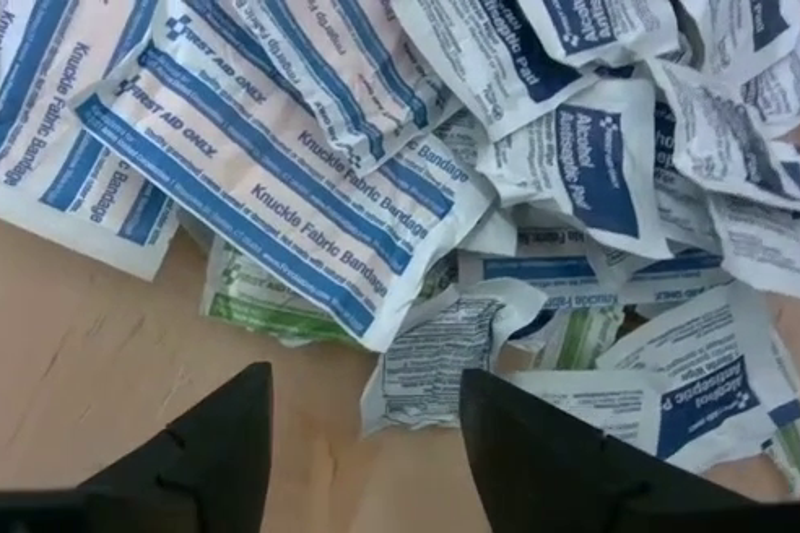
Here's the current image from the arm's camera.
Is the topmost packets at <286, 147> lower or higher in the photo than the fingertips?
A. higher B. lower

A

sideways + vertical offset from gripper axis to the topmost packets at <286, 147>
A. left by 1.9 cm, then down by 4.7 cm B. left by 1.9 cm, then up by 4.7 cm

B

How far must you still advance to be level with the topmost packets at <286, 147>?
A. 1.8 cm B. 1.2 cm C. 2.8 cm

C

